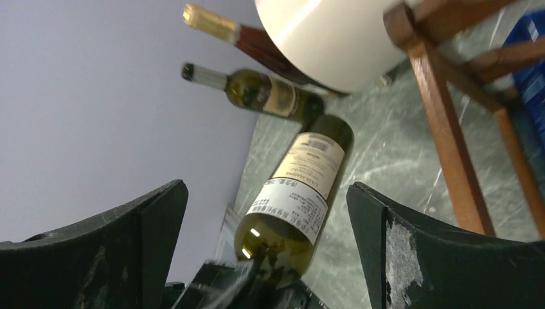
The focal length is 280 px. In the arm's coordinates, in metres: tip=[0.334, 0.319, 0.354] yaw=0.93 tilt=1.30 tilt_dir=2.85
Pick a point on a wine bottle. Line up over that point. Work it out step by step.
Wine bottle: at (281, 225)
Spot straight below the gripper: (479, 210)
Gap right in the image ≈ -0.060 m
Gap up in the image ≈ -0.020 m
Image right, in the arm's axes = (cos(yaw), sin(yaw)) = (cos(0.93), sin(0.93)) = (0.598, 0.802)
Image up, in the arm's axes = (-sin(yaw), cos(yaw)) = (-0.802, 0.598)
Move = gap right × image right + gap up × image up = -0.060 × (0.598, 0.802) + (-0.020) × (-0.802, 0.598) = (-0.020, -0.060) m
Target = tip + move = (0.334, 0.319) + (-0.020, -0.060) = (0.314, 0.259) m
Distance to move = √((-0.020)² + (-0.060)²) = 0.063 m
Lined up before moving (within 0.02 m)? 0.063 ≥ 0.02, so no
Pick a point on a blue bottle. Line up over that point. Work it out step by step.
Blue bottle: at (528, 29)
Spot straight below the gripper: (479, 210)
Gap right in the image ≈ 0.094 m
Gap up in the image ≈ 0.164 m
Image right, in the arm's axes = (cos(yaw), sin(yaw)) = (cos(0.93), sin(0.93)) = (0.598, 0.802)
Image up, in the arm's axes = (-sin(yaw), cos(yaw)) = (-0.802, 0.598)
Move = gap right × image right + gap up × image up = 0.094 × (0.598, 0.802) + 0.164 × (-0.802, 0.598) = (-0.075, 0.173) m
Target = tip + move = (0.334, 0.319) + (-0.075, 0.173) = (0.259, 0.492) m
Distance to move = √((-0.075)² + 0.173²) = 0.189 m
Lined up before moving (within 0.02 m)? 0.189 ≥ 0.02, so no
